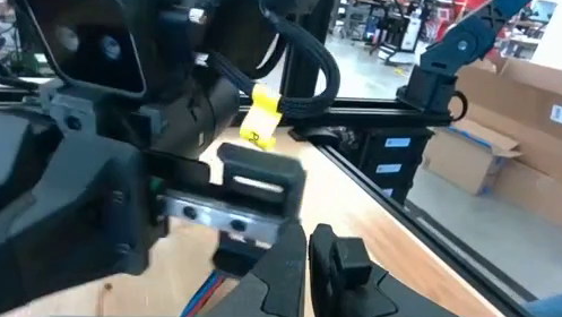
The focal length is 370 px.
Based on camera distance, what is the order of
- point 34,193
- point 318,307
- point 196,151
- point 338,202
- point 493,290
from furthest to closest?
point 338,202
point 493,290
point 196,151
point 34,193
point 318,307

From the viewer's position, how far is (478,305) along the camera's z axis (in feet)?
0.762

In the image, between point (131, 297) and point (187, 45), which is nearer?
point (187, 45)

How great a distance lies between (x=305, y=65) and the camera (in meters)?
0.439

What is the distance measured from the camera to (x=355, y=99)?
22.43 inches

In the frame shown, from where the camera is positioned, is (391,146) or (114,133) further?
(391,146)

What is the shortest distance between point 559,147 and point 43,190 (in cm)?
264.4

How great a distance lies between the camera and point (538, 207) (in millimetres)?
2226

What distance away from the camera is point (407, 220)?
31.2 centimetres

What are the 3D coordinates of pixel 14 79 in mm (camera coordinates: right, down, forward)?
(-273, -81, 368)

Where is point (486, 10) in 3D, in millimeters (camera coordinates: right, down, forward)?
(276, -197, 507)

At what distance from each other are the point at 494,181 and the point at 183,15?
2729 millimetres

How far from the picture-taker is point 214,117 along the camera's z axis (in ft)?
0.672

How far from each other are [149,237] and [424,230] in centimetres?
23.4

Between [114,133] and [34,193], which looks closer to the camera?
[34,193]

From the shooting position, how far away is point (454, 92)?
0.561 metres

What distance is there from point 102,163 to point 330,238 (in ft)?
0.268

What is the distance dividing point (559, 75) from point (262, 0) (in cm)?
285.9

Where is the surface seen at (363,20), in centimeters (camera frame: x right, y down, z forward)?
(110.9, -185.1, 507.2)

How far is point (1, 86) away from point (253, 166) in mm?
378

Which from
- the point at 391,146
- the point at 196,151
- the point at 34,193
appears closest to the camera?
the point at 34,193

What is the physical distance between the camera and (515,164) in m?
2.356

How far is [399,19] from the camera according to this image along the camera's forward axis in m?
4.804
